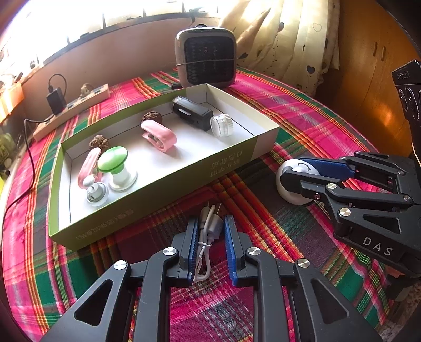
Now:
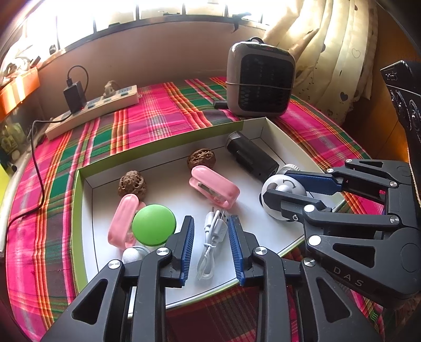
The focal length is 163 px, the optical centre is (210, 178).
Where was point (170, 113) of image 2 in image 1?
[135, 99]
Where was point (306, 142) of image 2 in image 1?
[255, 100]
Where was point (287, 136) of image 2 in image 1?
[223, 92]
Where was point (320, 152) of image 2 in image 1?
[269, 107]
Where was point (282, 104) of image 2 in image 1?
[228, 73]
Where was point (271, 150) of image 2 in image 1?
[213, 107]
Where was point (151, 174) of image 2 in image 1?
[116, 139]
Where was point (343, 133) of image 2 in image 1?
[301, 94]
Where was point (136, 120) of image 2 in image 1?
[107, 109]
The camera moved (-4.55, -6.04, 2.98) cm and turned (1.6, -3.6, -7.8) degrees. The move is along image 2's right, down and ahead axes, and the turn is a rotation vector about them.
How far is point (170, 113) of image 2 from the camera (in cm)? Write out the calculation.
Same point in image 1: (135, 99)
Lens distortion: too large to triangulate
Estimated depth ≈ 26.9 cm
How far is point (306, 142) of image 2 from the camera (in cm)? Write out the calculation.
Same point in image 1: (255, 100)
Lens distortion: too large to triangulate
Estimated depth ≈ 23.4 cm
